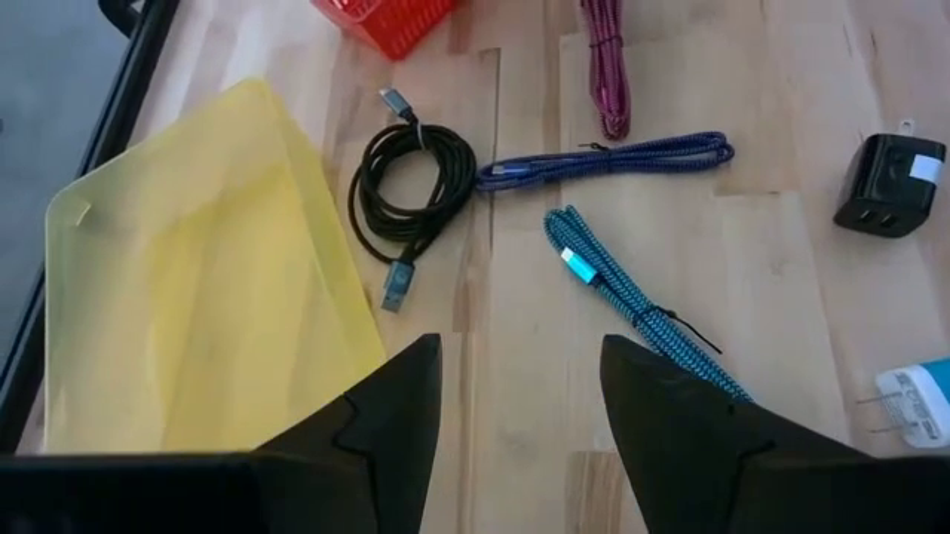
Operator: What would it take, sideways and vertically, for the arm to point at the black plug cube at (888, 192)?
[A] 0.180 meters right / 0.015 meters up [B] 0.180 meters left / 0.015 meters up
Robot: A
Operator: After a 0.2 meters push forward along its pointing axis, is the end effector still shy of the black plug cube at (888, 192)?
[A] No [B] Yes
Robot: A
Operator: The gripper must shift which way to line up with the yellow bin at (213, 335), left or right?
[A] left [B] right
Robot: A
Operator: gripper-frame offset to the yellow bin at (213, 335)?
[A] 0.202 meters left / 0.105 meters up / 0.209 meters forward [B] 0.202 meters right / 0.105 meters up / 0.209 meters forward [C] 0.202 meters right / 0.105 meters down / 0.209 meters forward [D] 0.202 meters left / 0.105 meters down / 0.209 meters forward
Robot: D
